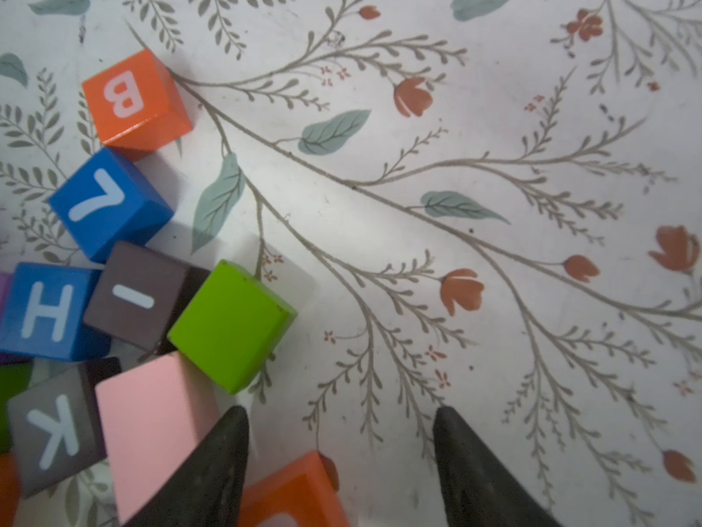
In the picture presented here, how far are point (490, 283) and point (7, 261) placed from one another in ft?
0.638

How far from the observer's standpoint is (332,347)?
107 mm

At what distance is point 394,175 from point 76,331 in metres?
0.124

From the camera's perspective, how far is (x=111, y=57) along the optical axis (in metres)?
0.132

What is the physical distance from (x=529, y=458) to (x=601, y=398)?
0.099ft

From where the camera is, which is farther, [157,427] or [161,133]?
[161,133]

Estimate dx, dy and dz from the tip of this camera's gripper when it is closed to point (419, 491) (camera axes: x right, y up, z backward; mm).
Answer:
(25, -20, -3)

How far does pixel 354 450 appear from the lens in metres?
0.102

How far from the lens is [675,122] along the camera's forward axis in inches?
4.50

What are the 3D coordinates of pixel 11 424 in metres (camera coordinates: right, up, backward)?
(-0.111, -0.049, -0.093)

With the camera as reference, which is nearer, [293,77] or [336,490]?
[336,490]

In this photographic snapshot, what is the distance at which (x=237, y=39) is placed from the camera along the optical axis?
0.130m

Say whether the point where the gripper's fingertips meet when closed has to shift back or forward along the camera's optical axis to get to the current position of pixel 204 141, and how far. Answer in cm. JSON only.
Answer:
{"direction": "forward", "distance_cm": 2.7}

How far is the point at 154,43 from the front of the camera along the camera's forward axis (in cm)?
13.2

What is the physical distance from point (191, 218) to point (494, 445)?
13.5 cm

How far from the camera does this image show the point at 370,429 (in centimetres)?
10.2

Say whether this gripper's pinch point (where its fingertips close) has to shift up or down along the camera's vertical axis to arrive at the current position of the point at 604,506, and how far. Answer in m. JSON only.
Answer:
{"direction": "down", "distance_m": 0.021}

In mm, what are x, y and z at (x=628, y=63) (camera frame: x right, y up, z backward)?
(109, 73, -119)

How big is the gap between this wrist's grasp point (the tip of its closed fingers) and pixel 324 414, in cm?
1.1

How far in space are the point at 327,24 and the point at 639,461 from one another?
0.190m

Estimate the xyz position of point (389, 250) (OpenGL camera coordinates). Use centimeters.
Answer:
(1.4, 0.5, -11.2)

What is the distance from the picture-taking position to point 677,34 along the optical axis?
120mm

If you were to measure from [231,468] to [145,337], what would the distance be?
4.8 centimetres

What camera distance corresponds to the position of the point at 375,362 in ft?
0.347

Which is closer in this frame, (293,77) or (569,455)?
(569,455)
